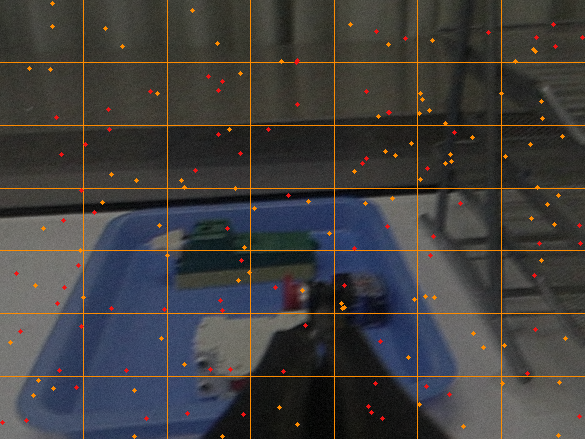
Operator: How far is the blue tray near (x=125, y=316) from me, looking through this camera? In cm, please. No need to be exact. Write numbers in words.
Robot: Fifty-three centimetres.
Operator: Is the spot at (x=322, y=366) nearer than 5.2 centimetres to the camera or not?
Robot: No.
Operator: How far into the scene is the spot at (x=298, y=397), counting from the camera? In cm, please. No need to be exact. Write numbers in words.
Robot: Nine centimetres.
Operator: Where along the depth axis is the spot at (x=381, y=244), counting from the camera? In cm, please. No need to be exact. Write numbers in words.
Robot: Fifty-seven centimetres.
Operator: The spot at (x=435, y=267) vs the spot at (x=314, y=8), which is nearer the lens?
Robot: The spot at (x=435, y=267).
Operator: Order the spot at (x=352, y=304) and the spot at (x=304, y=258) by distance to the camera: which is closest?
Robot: The spot at (x=352, y=304).
